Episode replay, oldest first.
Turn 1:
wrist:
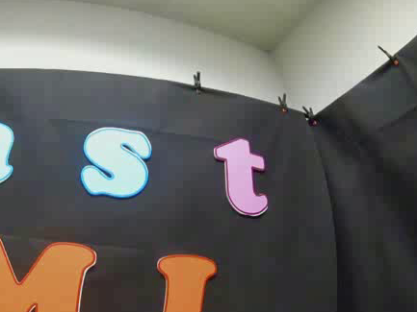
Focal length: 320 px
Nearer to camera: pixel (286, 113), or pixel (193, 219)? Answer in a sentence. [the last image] That would be pixel (193, 219).
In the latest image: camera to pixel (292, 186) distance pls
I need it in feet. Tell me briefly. Maybe 4.0 ft.
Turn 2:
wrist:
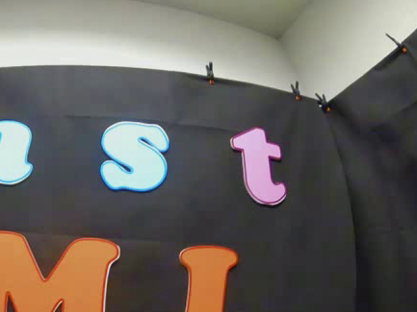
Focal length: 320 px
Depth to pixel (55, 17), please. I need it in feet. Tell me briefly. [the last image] About 6.3 ft.
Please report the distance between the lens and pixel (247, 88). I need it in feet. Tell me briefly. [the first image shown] Depth: 7.9 ft.
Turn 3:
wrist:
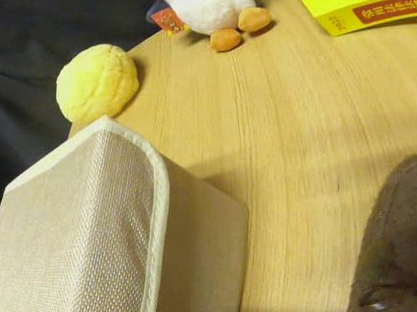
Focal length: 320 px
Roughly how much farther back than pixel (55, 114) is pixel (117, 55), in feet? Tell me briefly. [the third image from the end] by 3.2 ft
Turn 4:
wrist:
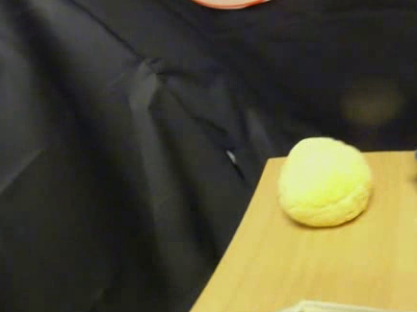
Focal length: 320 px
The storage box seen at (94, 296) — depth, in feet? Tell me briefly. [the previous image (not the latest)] Estimated at 0.4 ft.
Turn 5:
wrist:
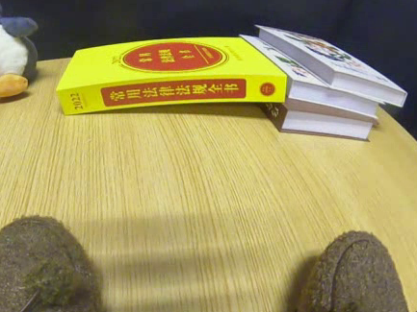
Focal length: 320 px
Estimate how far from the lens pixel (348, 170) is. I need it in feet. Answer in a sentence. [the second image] That's 4.3 ft.
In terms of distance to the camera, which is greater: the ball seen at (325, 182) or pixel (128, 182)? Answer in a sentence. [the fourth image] My answer is pixel (128, 182).
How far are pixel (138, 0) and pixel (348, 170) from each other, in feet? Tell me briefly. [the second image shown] Around 7.2 ft, point to point.
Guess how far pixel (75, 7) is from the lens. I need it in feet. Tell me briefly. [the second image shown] 6.8 ft or so.
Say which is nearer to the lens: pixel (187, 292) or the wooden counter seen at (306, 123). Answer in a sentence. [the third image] It's pixel (187, 292).
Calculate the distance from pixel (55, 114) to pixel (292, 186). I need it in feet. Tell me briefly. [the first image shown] Straight line: 3.0 ft.
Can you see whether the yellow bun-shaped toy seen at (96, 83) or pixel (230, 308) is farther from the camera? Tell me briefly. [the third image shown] Looks like the yellow bun-shaped toy seen at (96, 83).
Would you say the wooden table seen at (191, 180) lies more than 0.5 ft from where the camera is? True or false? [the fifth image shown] True
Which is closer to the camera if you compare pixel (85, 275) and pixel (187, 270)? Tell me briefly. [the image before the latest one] Pixel (85, 275), by the look of it.
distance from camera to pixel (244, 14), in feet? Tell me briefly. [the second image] Roughly 8.7 ft.
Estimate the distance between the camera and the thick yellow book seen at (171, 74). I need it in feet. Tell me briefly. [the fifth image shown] 1.2 ft from the camera.
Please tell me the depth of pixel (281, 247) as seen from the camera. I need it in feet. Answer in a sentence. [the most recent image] The depth is 0.8 ft.
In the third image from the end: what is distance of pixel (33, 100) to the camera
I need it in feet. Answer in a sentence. I'd estimate 3.2 ft.
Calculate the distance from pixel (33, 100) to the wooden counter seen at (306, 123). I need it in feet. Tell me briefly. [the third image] About 3.2 ft apart.
